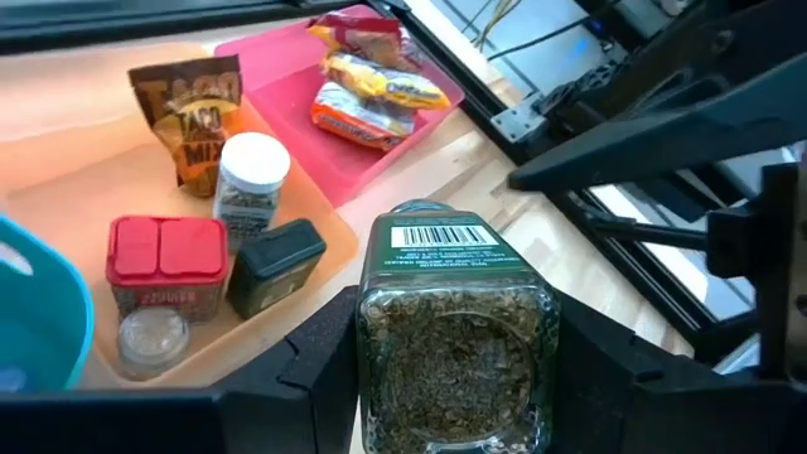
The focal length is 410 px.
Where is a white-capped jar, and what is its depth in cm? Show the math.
Location: (256, 159)
Opposite edges: (218, 182), (278, 202)
Apparent span = sqrt((278 - 218)^2 + (202 - 182)^2) = 63 px
Actual span: about 4.2 cm
Depth = focal length * actual span / apparent span = 410 * 4.2 / 63 = 27.3 cm
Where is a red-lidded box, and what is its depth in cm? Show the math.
Location: (167, 252)
Opposite edges: (165, 306), (168, 219)
Apparent span = sqrt((168 - 165)^2 + (306 - 219)^2) = 87 px
Actual span: about 5.5 cm
Depth = focal length * actual span / apparent span = 410 * 5.5 / 87 = 25.9 cm
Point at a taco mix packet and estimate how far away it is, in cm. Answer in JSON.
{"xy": [185, 90], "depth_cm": 29.9}
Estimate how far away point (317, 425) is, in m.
0.06
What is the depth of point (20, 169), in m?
0.31
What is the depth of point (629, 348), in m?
0.07
